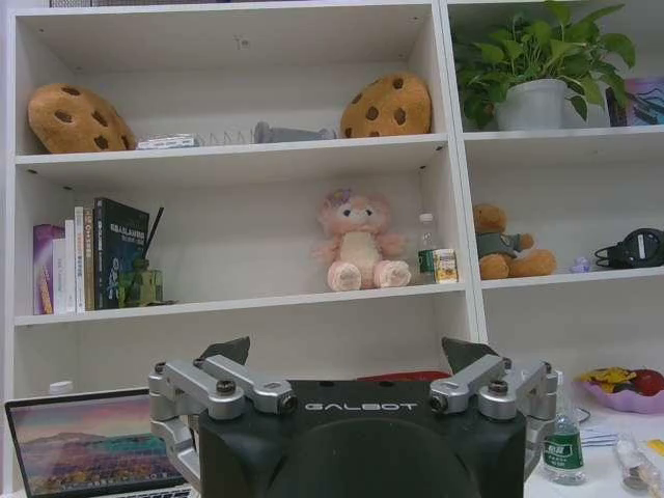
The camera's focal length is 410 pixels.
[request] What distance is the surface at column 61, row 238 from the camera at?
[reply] 91.7 centimetres.
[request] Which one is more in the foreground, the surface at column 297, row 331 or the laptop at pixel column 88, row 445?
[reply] The laptop at pixel column 88, row 445.
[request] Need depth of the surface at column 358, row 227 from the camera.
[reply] 102.2 centimetres.
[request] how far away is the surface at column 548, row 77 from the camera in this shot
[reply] 99.1 centimetres.
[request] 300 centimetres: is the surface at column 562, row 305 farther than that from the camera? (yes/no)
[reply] No.
